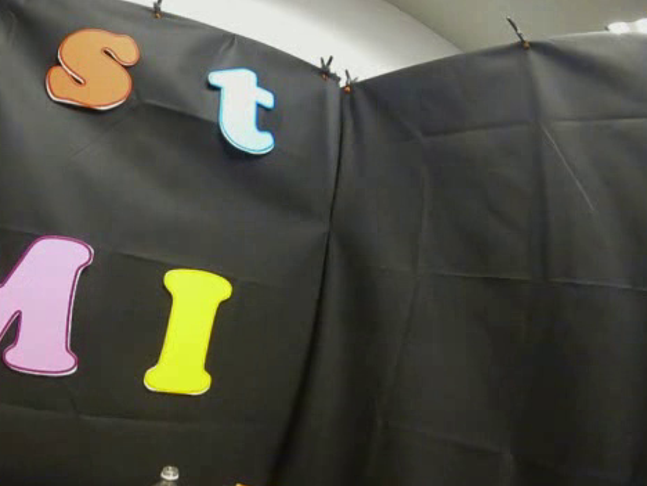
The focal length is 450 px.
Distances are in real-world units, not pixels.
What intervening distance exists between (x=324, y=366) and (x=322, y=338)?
0.080m

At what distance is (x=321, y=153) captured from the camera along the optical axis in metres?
1.314

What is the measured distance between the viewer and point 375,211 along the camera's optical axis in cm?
122.7

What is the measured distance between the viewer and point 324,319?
1.155 m

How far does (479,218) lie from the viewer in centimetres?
104.2

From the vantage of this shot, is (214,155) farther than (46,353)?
Yes

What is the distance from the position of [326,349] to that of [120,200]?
64.7 centimetres

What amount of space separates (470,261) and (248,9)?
1.101 metres

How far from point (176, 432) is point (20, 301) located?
474 millimetres

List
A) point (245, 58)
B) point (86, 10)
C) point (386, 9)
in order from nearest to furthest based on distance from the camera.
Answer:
point (86, 10)
point (245, 58)
point (386, 9)

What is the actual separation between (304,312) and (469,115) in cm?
77.1

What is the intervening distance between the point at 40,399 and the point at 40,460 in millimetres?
153

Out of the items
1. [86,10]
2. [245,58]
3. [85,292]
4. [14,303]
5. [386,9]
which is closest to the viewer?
[14,303]

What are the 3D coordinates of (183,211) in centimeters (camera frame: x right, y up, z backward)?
(-30.5, 8.1, -94.5)

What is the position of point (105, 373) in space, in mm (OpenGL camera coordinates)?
(-420, -295, -767)

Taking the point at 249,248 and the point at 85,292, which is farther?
the point at 249,248

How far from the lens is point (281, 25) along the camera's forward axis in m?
1.399

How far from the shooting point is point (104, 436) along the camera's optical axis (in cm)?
74.3

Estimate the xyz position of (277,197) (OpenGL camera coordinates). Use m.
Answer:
(-0.115, 0.131, -1.148)

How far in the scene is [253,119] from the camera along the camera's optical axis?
1.153m

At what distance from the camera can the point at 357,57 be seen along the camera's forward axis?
1627 millimetres

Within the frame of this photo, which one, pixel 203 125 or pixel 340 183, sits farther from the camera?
pixel 340 183

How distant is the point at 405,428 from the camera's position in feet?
3.055
